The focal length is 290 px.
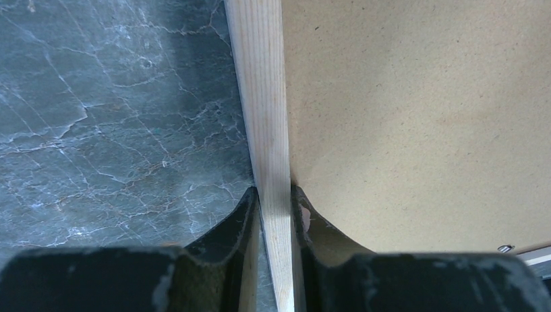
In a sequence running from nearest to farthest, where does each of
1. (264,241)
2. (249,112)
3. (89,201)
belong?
(249,112), (89,201), (264,241)

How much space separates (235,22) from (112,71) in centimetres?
4.8

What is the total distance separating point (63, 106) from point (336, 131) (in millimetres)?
111

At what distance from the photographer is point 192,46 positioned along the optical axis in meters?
0.104

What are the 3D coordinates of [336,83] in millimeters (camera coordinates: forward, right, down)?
(120, 25, -30)

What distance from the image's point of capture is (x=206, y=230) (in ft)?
0.566

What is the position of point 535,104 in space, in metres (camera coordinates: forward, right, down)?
(0.151, 0.137, -0.027)

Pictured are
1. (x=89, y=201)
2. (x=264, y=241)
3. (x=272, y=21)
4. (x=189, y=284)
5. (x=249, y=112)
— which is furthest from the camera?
(x=264, y=241)

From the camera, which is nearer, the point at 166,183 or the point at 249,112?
the point at 249,112

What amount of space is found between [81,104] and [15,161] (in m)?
0.040

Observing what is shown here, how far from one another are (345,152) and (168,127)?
3.31 inches

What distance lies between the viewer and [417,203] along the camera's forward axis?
0.188m

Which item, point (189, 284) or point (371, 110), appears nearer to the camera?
point (189, 284)

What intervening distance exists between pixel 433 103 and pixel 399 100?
0.019 m

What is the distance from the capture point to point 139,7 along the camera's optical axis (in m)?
0.093

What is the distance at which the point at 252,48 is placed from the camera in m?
0.102

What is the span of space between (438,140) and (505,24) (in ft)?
0.193

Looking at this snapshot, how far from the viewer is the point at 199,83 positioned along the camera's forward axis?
11.3cm

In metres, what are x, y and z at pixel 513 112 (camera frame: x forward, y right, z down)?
(0.151, 0.126, -0.023)

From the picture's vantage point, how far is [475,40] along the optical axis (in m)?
0.120

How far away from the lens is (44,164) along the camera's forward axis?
122 millimetres

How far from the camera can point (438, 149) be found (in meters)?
0.158

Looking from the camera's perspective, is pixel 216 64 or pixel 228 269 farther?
pixel 216 64
